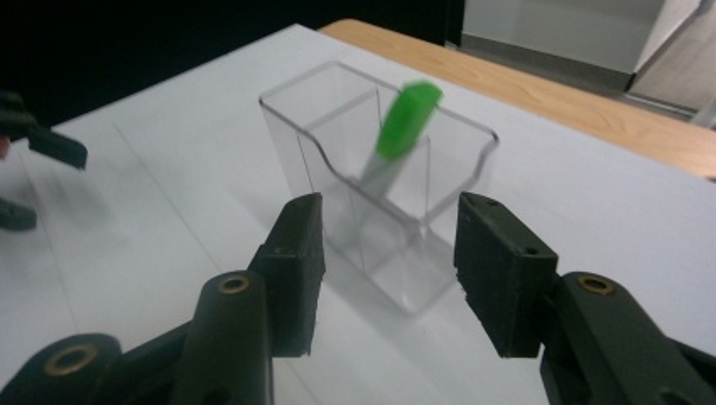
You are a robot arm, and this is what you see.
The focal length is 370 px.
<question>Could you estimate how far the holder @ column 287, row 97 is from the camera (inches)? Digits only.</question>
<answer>9.1</answer>
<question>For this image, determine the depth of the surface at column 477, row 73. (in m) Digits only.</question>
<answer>0.451</answer>
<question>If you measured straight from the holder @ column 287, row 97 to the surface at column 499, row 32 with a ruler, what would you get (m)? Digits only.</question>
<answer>1.820</answer>
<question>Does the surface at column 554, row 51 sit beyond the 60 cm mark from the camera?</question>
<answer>Yes</answer>
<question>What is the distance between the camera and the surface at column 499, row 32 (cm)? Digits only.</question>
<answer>173.3</answer>
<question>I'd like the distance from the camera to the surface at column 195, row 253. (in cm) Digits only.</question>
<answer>27.4</answer>
